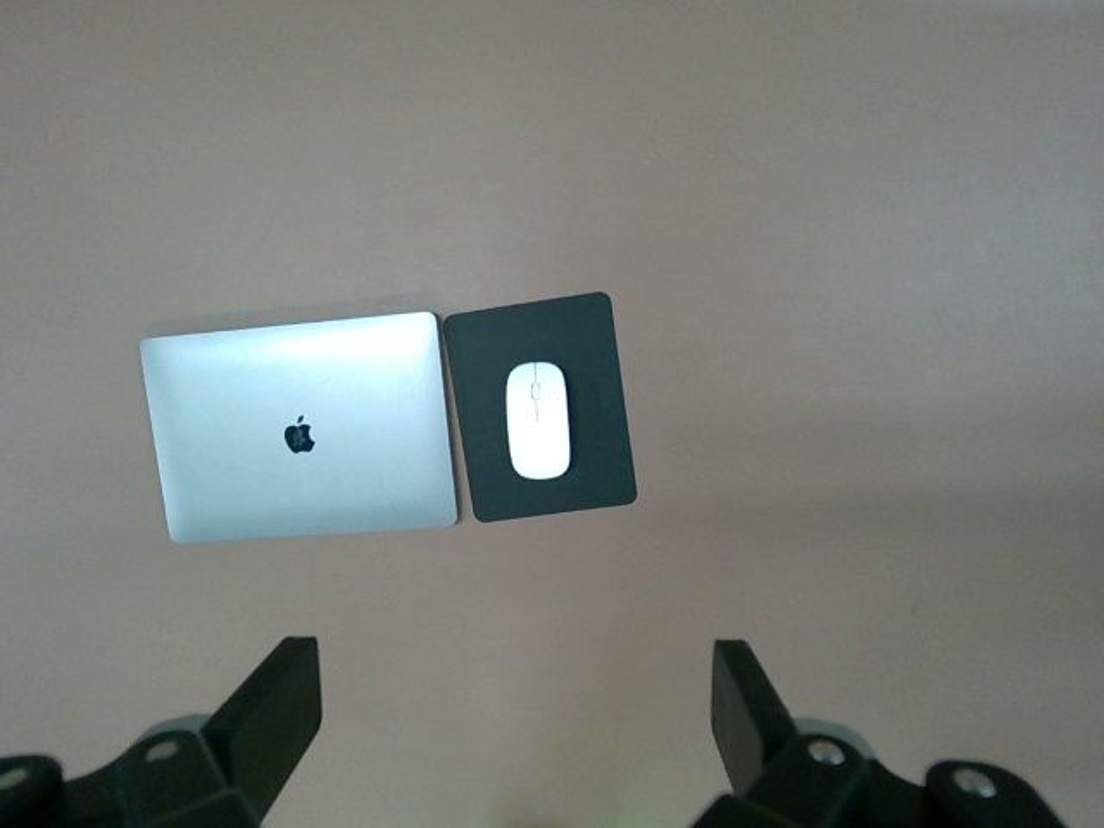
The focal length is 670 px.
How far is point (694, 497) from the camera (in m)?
0.66
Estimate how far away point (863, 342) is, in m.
0.63
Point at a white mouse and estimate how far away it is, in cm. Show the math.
Position in the image: (539, 432)
Edges: (533, 362), (541, 479)
Apparent size = sqrt((541 - 533)^2 + (479 - 362)^2) = 117 px
Physical size: about 11.1 cm
Distance from the camera = focal length * physical size / apparent size = 670 * 11.1 / 117 = 63.6 cm
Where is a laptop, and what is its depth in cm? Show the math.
Position in the image: (297, 430)
Edges: (156, 445), (446, 417)
Apparent size = sqrt((446 - 156)^2 + (445 - 417)^2) = 291 px
Physical size: about 30.2 cm
Distance from the camera = focal length * physical size / apparent size = 670 * 30.2 / 291 = 69.5 cm
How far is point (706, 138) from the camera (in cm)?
61.7
